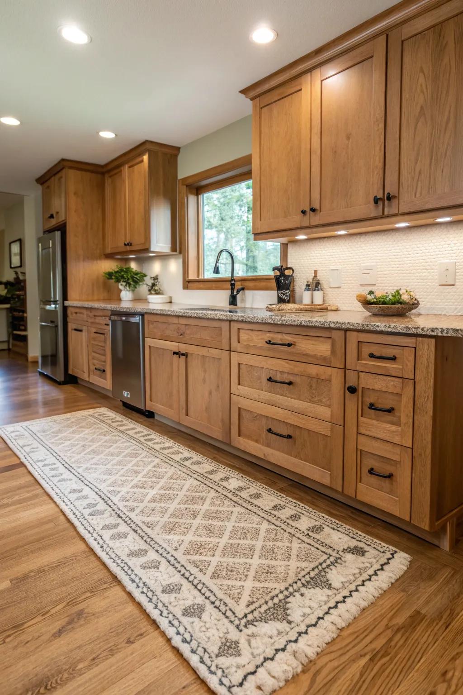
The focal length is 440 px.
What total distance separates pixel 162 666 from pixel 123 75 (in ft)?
10.0

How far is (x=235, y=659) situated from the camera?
1.17 metres

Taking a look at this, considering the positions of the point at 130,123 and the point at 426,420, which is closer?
the point at 426,420

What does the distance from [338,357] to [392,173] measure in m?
0.92

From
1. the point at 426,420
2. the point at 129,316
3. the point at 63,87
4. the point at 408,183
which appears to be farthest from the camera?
the point at 129,316

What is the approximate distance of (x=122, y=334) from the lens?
3.63 metres

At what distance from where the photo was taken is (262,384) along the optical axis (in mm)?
2348

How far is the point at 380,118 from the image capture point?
2107 mm

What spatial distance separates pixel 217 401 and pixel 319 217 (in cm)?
121

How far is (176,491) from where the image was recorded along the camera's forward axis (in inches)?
85.7

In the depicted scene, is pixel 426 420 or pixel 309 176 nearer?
pixel 426 420

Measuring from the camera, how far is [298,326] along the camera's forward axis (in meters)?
2.09

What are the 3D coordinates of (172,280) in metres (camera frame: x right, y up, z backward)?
(-0.59, 0.66, -4.38)

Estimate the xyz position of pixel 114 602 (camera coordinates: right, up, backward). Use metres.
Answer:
(-0.37, -0.81, -1.41)

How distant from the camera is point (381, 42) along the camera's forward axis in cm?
211

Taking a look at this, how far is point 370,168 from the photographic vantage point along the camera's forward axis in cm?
217

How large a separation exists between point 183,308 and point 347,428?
66.2 inches

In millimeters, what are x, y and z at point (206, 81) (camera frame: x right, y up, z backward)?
(-157, 1695, -2828)

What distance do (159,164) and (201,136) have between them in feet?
1.58

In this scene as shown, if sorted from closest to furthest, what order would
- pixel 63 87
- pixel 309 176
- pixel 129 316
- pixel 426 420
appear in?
pixel 426 420 < pixel 309 176 < pixel 63 87 < pixel 129 316

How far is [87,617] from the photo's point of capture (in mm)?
1336

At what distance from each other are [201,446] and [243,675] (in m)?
1.75
